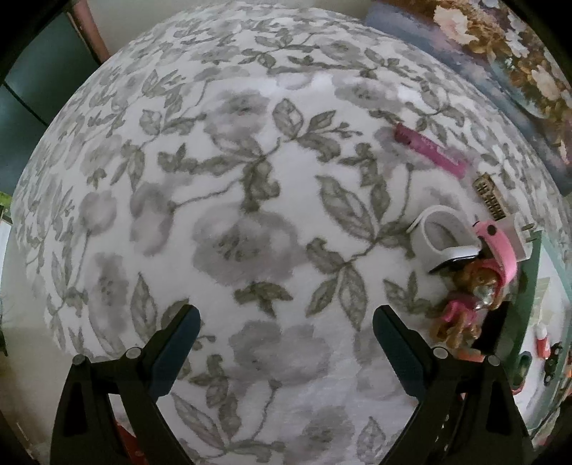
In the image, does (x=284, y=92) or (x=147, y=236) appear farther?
(x=284, y=92)

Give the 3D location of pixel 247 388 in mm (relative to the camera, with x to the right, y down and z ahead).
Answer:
(-26, 97, 125)

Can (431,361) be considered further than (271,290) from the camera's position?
No

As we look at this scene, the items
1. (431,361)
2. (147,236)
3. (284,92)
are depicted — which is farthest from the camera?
(284,92)

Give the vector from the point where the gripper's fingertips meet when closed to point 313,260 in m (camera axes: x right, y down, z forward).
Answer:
(0.019, -0.025, 0.013)

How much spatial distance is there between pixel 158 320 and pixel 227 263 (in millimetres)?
69

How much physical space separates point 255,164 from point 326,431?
0.21m

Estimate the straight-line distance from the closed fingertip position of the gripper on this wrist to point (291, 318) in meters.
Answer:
0.01

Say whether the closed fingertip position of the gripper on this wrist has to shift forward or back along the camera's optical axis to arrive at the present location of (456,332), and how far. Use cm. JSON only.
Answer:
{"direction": "back", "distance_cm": 2.5}

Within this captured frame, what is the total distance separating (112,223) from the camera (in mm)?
149

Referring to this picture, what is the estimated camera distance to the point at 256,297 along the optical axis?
0.14 metres

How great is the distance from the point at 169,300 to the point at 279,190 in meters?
0.11

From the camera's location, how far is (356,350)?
0.429ft

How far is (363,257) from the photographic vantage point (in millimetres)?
144

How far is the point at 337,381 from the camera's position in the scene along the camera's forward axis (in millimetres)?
126

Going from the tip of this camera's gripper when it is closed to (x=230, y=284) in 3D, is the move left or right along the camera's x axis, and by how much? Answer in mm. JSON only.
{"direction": "left", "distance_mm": 36}

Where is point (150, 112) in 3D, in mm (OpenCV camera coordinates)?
(-148, -147, 175)

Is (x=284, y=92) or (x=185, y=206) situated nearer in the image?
(x=185, y=206)

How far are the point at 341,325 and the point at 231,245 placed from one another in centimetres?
9.1

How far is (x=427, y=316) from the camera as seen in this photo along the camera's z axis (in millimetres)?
134

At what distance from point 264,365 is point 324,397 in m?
0.05

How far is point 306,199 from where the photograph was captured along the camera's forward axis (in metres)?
0.15

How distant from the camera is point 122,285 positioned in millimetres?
139

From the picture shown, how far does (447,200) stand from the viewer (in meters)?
0.15

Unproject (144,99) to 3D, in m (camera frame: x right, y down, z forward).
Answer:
(-0.170, -0.177, 0.181)

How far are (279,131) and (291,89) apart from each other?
60 millimetres

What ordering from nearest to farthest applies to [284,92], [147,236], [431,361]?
[431,361]
[147,236]
[284,92]
